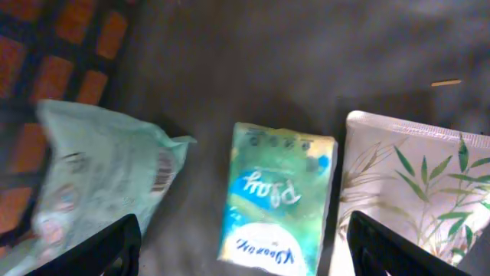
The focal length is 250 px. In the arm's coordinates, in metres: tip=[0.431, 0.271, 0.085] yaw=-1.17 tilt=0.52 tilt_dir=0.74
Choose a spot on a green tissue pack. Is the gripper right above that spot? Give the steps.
Green tissue pack: pixel (279, 200)
Spot straight below the gripper: (254, 208)
Error right in the image ≈ 0.013 m
Error up in the image ≈ 0.004 m
Image right, in the arm's axes = (cos(yaw), sin(yaw)) = (cos(-1.17), sin(-1.17)) = (0.390, -0.921)
Image up, in the arm's axes = (-sin(yaw), cos(yaw)) = (0.921, 0.390)
Move = error right × image right + error up × image up = 0.013 × (0.390, -0.921) + 0.004 × (0.921, 0.390) = (0.009, -0.010) m
Goal = tip + move = (0.431, 0.271) + (0.009, -0.010) = (0.440, 0.261) m
Length of the move = √(0.009² + (-0.010)²) = 0.013 m
Lined up (within 0.02 m)? 0.013 < 0.02, so yes
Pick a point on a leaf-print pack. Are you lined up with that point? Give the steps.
Leaf-print pack: pixel (405, 191)
Spot straight below the gripper: (254, 208)
Error right in the image ≈ 0.071 m
Error up in the image ≈ 0.010 m
Image right, in the arm's axes = (cos(yaw), sin(yaw)) = (cos(-1.17), sin(-1.17)) = (0.390, -0.921)
Image up, in the arm's axes = (-sin(yaw), cos(yaw)) = (0.921, 0.390)
Move = error right × image right + error up × image up = 0.071 × (0.390, -0.921) + 0.010 × (0.921, 0.390) = (0.037, -0.061) m
Goal = tip + move = (0.431, 0.271) + (0.037, -0.061) = (0.468, 0.210) m
Length of the move = √(0.037² + (-0.061)²) = 0.071 m
Lined up (within 0.02 m)? 0.071 ≥ 0.02, so no
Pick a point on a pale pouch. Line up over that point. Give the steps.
Pale pouch: pixel (99, 184)
Spot straight below the gripper: (254, 208)
Error right in the image ≈ -0.071 m
Error up in the image ≈ 0.013 m
Image right, in the arm's axes = (cos(yaw), sin(yaw)) = (cos(-1.17), sin(-1.17)) = (0.390, -0.921)
Image up, in the arm's axes = (-sin(yaw), cos(yaw)) = (0.921, 0.390)
Move = error right × image right + error up × image up = -0.071 × (0.390, -0.921) + 0.013 × (0.921, 0.390) = (-0.016, 0.070) m
Goal = tip + move = (0.431, 0.271) + (-0.016, 0.070) = (0.415, 0.341) m
Length of the move = √((-0.016)² + 0.070²) = 0.072 m
Lined up before the move (within 0.02 m)? 0.072 ≥ 0.02, so no
